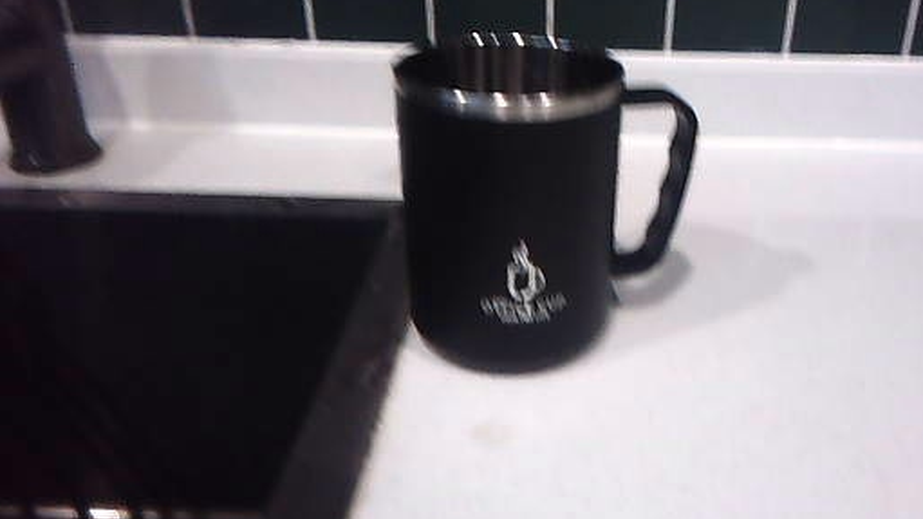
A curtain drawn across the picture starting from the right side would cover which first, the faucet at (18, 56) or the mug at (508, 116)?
the mug
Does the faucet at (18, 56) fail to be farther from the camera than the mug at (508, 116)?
no
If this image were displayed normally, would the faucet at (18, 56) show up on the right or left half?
left
